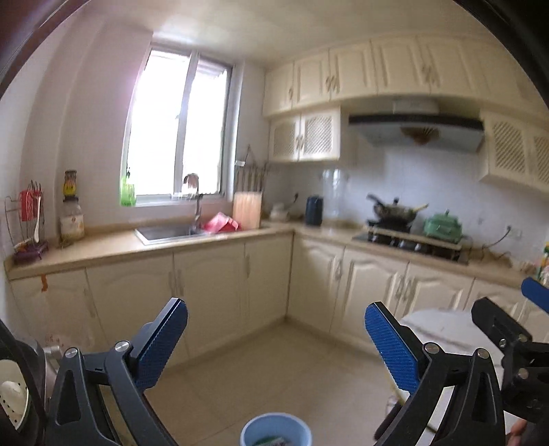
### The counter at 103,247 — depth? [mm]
The counter at 103,247 sits about 884 mm away.

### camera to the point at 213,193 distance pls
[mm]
I'd estimate 1833 mm.

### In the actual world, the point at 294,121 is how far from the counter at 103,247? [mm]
1859 mm or so.

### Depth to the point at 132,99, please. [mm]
1177 mm from the camera.

